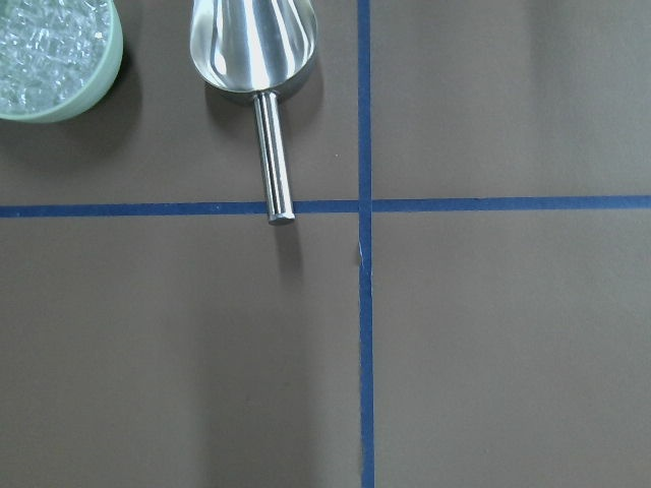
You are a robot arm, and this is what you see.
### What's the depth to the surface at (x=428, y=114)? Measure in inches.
14.6

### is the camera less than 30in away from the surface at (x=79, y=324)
Yes.

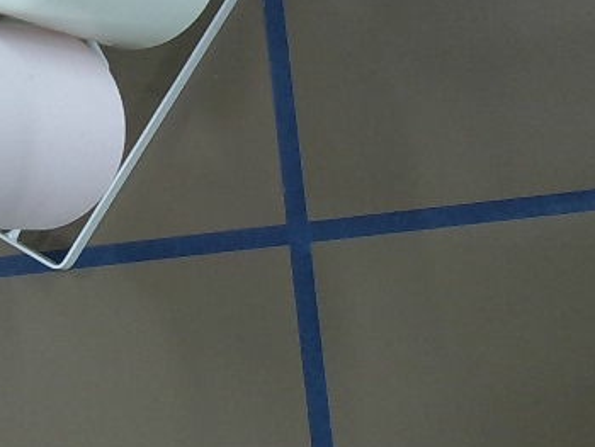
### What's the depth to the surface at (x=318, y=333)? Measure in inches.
14.6

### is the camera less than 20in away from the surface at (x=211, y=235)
Yes.

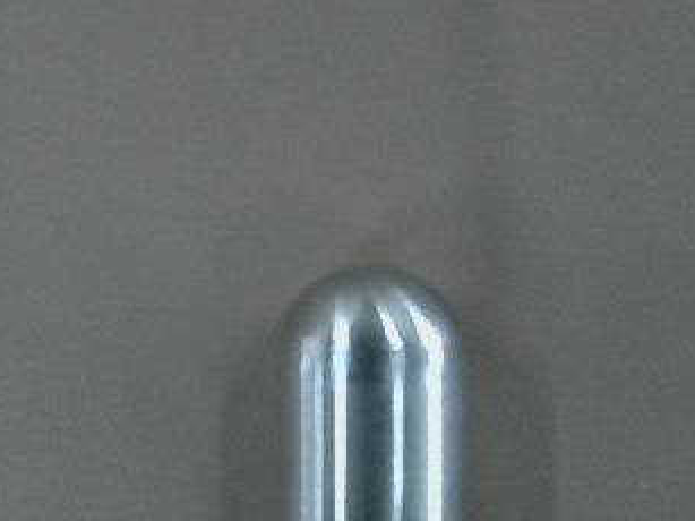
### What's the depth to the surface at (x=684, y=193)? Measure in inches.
5.9

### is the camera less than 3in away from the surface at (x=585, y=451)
No.

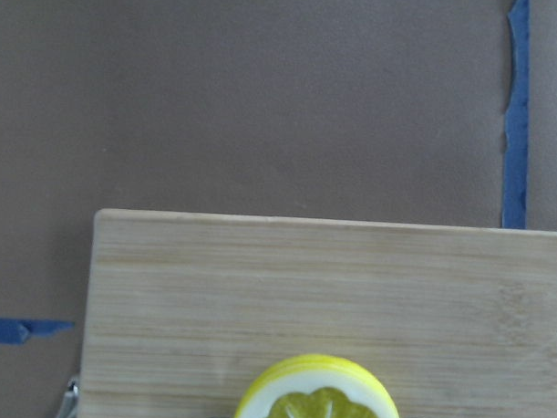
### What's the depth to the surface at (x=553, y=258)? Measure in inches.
6.2

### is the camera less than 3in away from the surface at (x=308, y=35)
No.

